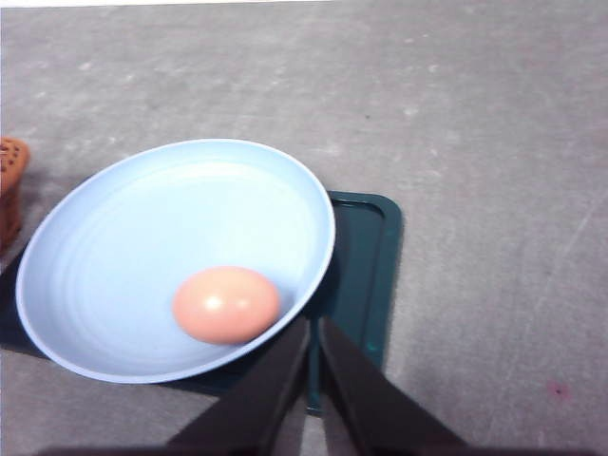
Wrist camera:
Camera-to-spot at column 558, row 104 range? A rough figure will do.
39 centimeters.
Which one is more in the foreground, the spot at column 199, row 368 or the spot at column 317, row 238?
The spot at column 199, row 368.
Taking depth into account, what's the distance between the spot at column 199, row 368 and the spot at column 57, row 438? A rough figure will do.
9 centimeters.
Camera-wise, the spot at column 256, row 195 or the spot at column 158, row 28, which is closer?
The spot at column 256, row 195.
Judging from the image, how far is the spot at column 158, row 28 from the spot at column 317, row 238? A rough figure will do.
47 centimeters.
In this picture, how far from the camera is the spot at column 57, row 438? A rough figure will do.
23 centimeters.
